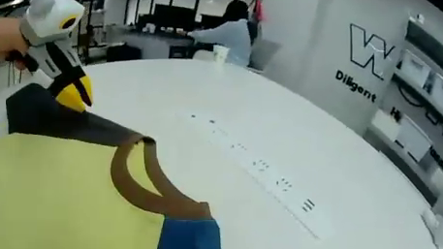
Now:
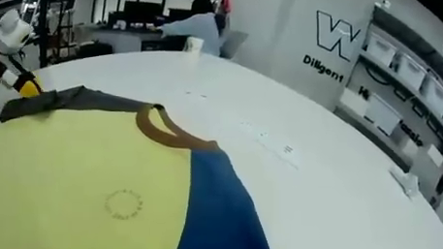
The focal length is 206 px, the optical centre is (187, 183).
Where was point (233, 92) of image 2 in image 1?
[253, 116]
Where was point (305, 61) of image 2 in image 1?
[338, 77]
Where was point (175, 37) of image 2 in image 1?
[205, 44]
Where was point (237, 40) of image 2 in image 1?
[269, 50]
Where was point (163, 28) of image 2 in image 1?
[193, 34]
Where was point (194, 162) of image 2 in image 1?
[164, 236]
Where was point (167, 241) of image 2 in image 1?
out of view
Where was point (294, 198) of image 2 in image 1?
out of view
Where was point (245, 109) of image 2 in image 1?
[264, 142]
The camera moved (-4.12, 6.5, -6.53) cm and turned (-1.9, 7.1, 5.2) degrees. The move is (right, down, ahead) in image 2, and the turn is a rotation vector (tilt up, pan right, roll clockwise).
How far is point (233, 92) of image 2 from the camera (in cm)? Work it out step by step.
Match in image 1: (253, 116)
Lens distortion: too large to triangulate
Depth by eye ≈ 47.1 cm
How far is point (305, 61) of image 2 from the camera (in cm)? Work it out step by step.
Match in image 1: (338, 77)
Lens distortion: too large to triangulate
Depth by eye ≈ 179.3 cm
